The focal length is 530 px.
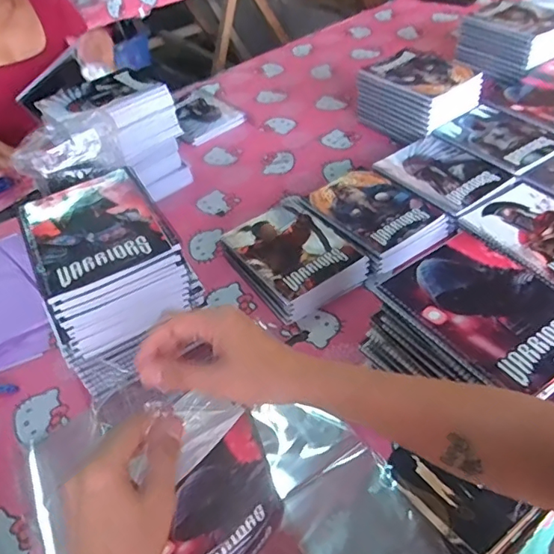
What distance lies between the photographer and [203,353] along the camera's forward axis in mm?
401

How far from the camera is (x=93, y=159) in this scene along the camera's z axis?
74.5 centimetres

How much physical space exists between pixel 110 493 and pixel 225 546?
27.9 centimetres

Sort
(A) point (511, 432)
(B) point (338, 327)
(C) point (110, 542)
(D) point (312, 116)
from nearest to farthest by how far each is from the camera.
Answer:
1. (C) point (110, 542)
2. (A) point (511, 432)
3. (B) point (338, 327)
4. (D) point (312, 116)

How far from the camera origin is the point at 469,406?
39.7 centimetres

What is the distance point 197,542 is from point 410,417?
267 mm

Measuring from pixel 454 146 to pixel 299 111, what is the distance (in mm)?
435

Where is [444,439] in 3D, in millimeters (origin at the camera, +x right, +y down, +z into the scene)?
(127, 124, 403)

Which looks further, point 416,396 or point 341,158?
point 341,158

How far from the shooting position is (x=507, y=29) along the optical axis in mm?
1250

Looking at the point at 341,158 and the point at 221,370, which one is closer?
the point at 221,370

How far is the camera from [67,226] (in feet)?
2.202

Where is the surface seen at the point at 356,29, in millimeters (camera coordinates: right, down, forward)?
(244, -755, 1617)

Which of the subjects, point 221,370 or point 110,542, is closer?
point 110,542

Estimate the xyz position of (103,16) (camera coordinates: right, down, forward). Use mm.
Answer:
(-729, -1096, 2207)

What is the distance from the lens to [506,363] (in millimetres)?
538

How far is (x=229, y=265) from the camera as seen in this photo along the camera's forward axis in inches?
36.40

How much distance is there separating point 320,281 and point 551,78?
809mm

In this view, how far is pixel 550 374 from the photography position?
53.0 cm

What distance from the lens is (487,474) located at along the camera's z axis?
0.400 metres

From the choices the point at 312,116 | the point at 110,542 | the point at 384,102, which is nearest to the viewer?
the point at 110,542

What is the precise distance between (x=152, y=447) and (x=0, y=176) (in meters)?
0.982

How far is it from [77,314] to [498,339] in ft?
1.549
